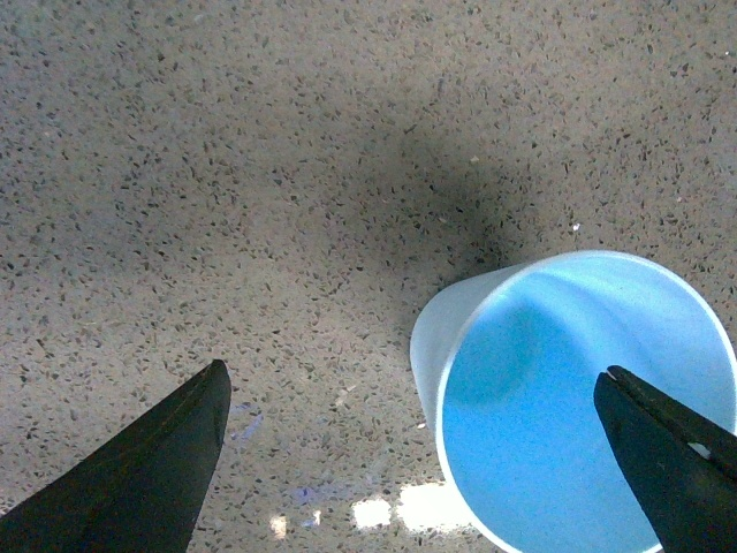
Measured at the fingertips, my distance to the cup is 0.10m.
